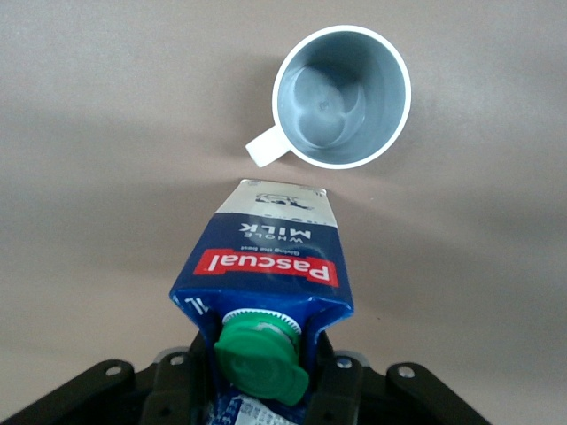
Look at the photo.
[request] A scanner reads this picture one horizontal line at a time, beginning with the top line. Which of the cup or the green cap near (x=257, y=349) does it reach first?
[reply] The cup.
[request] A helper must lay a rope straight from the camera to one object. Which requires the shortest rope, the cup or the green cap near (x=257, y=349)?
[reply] The green cap.
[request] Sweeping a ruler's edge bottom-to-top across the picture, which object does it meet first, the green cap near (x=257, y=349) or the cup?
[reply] The green cap.
